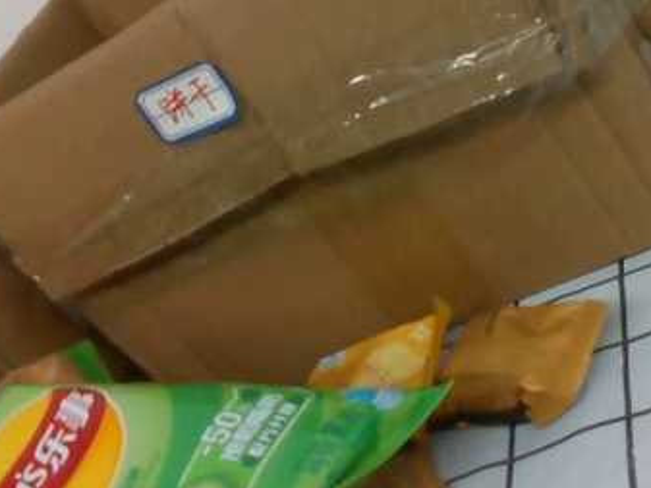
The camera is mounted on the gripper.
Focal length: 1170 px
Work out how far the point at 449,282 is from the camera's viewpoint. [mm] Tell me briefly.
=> The distance between the lens and the point at 449,282 is 483 millimeters.
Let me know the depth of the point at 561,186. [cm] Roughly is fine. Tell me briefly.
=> Seen from the camera, the point at 561,186 lies at a depth of 44 centimeters.
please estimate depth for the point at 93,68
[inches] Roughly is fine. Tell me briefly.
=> In camera coordinates, the point at 93,68 has a depth of 17 inches.
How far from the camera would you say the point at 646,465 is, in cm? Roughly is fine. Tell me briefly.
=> In this image, the depth of the point at 646,465 is roughly 39 centimeters.
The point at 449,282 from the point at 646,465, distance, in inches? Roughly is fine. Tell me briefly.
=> Taking depth into account, the point at 449,282 and the point at 646,465 are 5 inches apart.
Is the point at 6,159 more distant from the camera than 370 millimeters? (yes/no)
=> Yes
